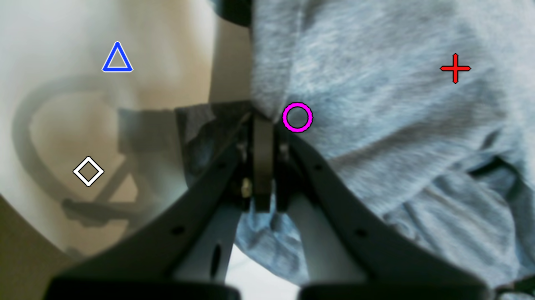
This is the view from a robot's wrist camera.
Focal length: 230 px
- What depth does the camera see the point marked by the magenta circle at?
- 5.6in
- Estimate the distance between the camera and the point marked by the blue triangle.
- 5.7in
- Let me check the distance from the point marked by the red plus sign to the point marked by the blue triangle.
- 8.6in
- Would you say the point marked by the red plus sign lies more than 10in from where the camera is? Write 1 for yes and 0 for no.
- 0
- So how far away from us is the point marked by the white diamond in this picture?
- 6.1in
